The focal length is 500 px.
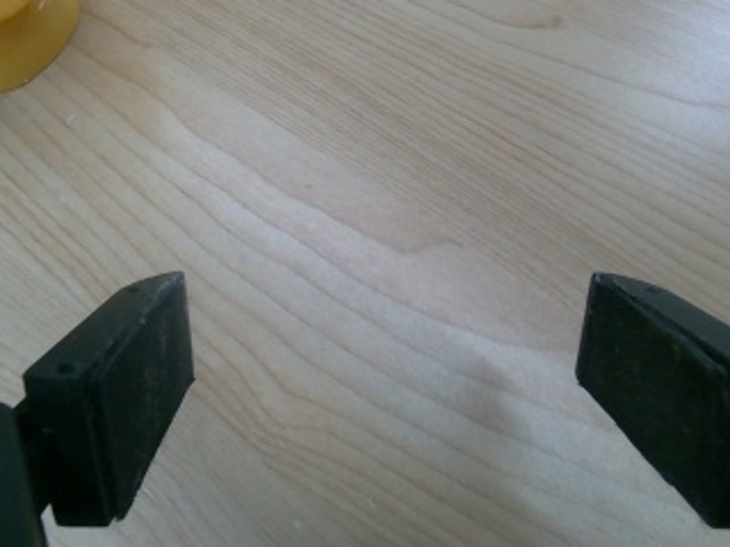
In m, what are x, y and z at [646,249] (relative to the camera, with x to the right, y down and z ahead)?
(0.085, -0.007, 0.152)

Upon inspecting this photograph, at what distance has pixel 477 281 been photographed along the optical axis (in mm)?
150

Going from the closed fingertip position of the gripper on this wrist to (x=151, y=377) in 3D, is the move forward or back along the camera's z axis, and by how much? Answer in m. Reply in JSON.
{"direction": "back", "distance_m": 0.032}

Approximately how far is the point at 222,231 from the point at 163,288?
0.070m

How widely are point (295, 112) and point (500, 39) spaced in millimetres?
78

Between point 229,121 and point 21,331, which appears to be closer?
point 21,331

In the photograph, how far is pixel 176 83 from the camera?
0.576 feet

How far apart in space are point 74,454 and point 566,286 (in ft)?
0.430

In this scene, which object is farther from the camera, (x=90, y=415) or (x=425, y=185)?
(x=425, y=185)

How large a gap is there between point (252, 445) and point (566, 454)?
85mm

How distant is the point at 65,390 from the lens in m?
0.063

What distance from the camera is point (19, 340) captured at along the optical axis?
0.477 ft

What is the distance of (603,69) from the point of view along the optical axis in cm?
17.4

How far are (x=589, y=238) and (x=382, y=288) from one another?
0.214 feet

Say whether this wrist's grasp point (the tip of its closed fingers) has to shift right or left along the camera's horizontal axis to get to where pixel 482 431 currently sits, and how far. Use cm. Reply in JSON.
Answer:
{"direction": "right", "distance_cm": 2.7}

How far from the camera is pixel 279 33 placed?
182mm

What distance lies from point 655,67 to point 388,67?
0.092 m

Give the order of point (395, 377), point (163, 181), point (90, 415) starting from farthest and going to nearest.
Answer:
1. point (163, 181)
2. point (395, 377)
3. point (90, 415)

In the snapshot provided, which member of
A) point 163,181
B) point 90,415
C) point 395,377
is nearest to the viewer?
point 90,415

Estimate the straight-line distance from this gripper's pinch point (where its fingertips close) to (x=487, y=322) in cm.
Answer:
4.5

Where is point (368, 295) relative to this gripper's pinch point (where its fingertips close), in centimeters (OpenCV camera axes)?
(-0.3, -0.2, 3.6)

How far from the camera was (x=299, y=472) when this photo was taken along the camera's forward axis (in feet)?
0.434

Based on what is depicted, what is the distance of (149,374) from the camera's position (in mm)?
80

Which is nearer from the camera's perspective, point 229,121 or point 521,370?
point 521,370

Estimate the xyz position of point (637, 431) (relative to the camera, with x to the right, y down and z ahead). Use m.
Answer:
(0.045, 0.026, 0.084)

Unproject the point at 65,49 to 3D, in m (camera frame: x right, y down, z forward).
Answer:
(-0.114, -0.085, 0.182)

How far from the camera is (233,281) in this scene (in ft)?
0.494
